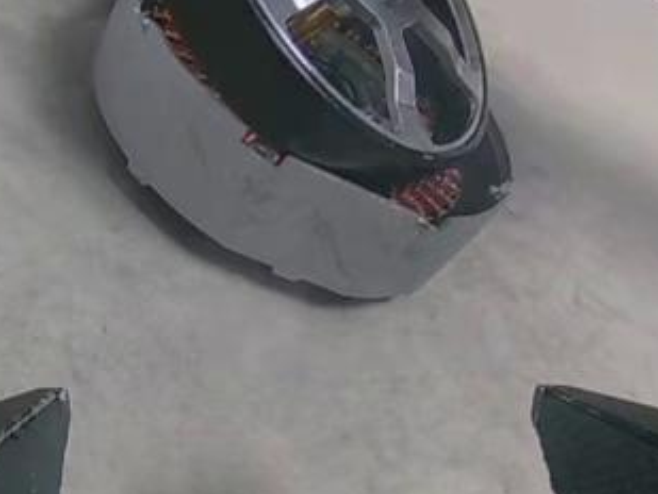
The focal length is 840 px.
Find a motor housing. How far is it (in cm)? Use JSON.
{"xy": [252, 209], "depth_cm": 13.1}
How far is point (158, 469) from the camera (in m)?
0.109
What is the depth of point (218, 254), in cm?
14.1
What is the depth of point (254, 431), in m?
0.121
